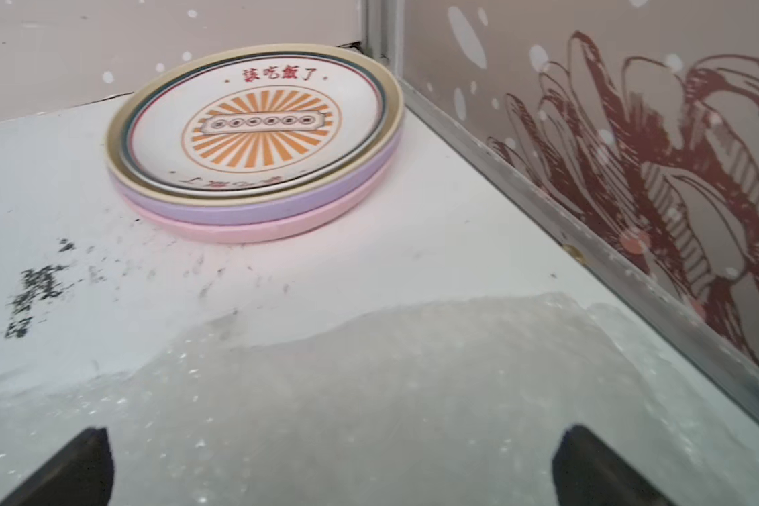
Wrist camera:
the bubble wrap at [321, 408] approach depth from fingertips:
0.073 meters.
the bubble wrap at [321, 408] left/right from fingers:
Left 0.007 meters.
